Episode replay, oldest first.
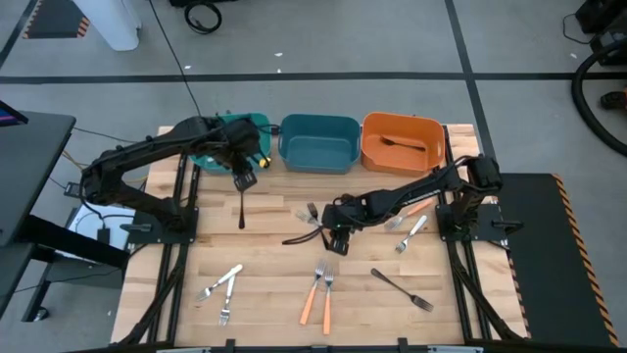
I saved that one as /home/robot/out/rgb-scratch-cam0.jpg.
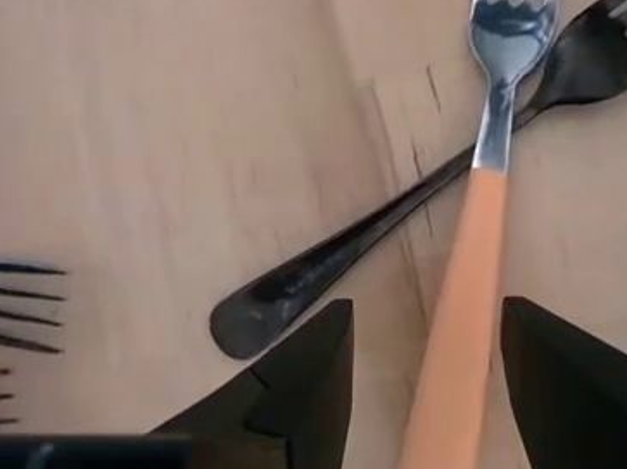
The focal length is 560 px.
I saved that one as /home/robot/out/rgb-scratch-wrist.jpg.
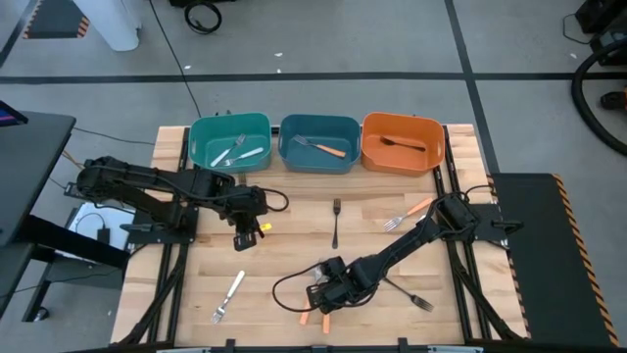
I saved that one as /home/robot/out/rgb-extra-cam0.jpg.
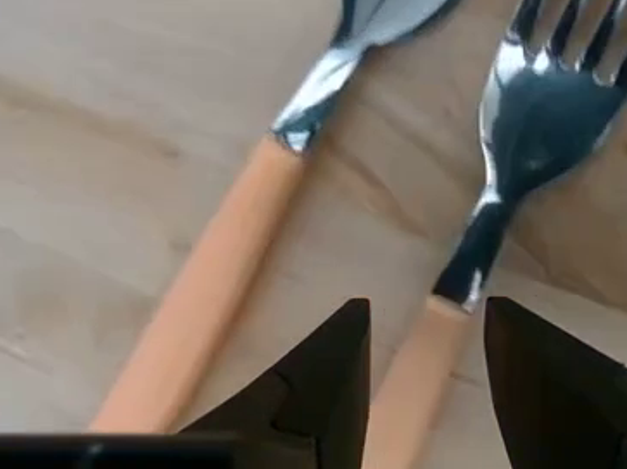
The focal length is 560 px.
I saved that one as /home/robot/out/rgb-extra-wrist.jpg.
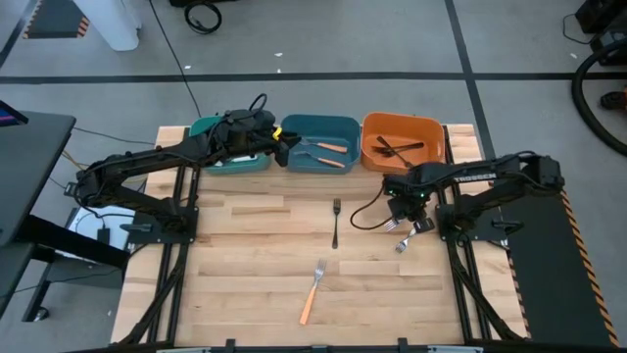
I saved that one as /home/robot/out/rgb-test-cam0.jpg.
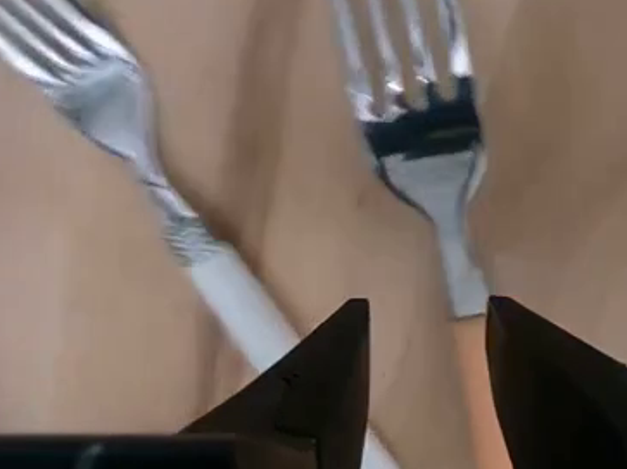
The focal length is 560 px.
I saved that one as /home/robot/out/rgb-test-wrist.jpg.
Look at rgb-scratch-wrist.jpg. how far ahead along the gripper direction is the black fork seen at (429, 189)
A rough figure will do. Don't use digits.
five centimetres

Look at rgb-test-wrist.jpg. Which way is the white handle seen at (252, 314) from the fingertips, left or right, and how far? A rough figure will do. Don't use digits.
four centimetres to the left

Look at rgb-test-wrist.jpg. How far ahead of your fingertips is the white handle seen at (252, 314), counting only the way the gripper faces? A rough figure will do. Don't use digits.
three centimetres

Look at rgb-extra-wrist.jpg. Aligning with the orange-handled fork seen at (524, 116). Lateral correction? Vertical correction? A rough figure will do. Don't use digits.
one centimetre to the right and four centimetres up

